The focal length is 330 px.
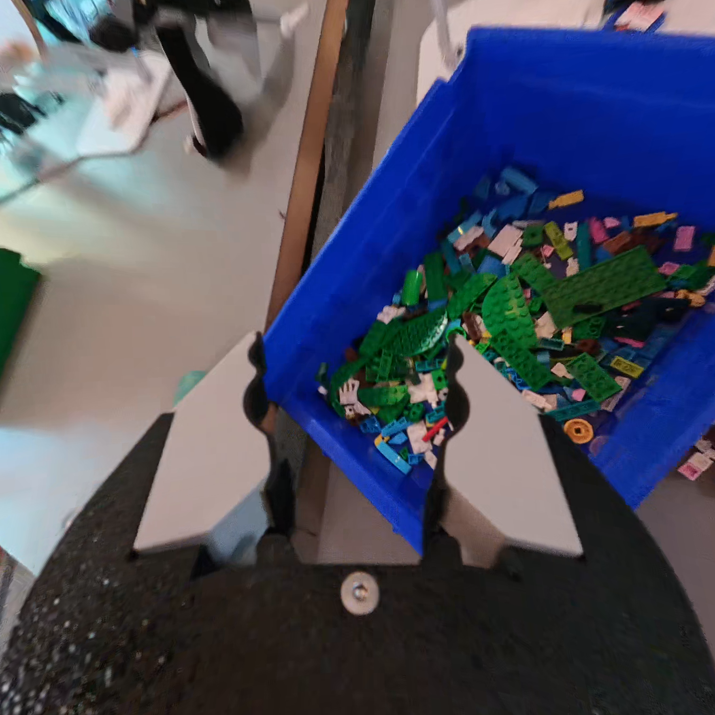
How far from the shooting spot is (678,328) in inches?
8.06

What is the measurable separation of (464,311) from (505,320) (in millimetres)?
33

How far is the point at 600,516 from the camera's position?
0.064 m

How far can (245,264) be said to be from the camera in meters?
0.313

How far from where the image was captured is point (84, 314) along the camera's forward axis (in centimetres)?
44.1

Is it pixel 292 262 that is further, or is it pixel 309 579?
pixel 292 262

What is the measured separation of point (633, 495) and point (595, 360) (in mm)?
120

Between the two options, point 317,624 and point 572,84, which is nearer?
point 317,624

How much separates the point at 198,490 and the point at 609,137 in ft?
0.948

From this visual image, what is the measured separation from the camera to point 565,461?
75 millimetres

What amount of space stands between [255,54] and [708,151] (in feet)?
1.289

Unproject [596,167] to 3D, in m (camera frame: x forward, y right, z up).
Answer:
(0.230, 0.164, 0.131)

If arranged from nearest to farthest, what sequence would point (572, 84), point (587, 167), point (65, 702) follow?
1. point (65, 702)
2. point (572, 84)
3. point (587, 167)

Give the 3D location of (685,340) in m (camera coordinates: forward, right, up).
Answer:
(0.190, 0.189, 0.010)

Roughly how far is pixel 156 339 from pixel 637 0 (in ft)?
1.683

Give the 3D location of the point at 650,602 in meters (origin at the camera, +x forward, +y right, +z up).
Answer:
(0.051, 0.047, -0.039)

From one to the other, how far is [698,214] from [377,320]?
8.81 inches

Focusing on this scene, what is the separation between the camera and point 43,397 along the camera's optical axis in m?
0.440

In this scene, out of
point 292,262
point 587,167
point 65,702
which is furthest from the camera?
point 292,262

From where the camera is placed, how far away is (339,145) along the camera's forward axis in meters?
0.393

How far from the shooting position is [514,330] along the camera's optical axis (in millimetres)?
243

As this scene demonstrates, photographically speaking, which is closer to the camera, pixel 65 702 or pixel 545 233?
pixel 65 702

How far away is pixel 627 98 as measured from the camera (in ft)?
0.609
